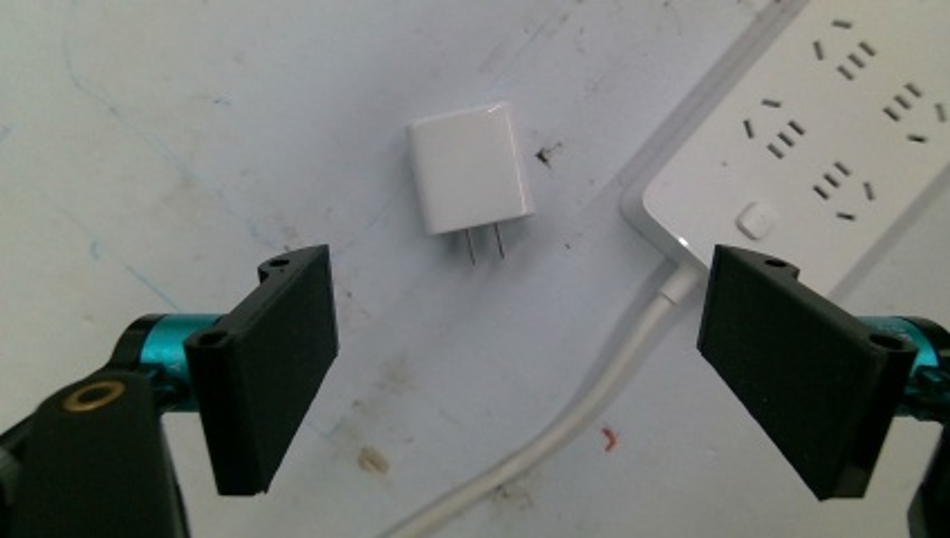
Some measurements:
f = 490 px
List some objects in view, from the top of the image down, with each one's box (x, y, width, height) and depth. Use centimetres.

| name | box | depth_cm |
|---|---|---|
| white power strip | [623, 0, 327, 294] | 19.7 |
| white power adapter | [410, 103, 123, 159] | 19.8 |

